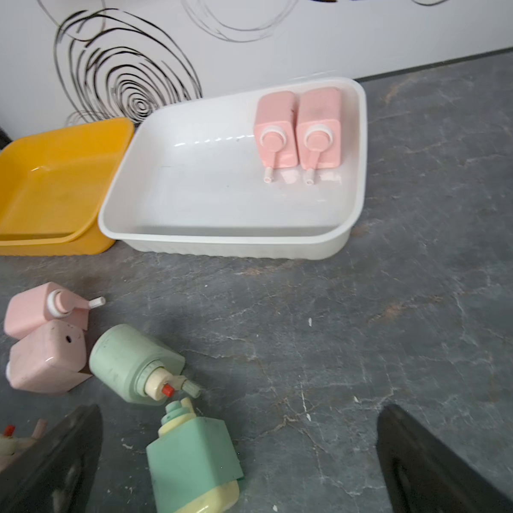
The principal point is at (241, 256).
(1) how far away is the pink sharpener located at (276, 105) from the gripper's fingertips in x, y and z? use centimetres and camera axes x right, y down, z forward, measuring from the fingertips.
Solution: (5.1, -23.8, 29.0)
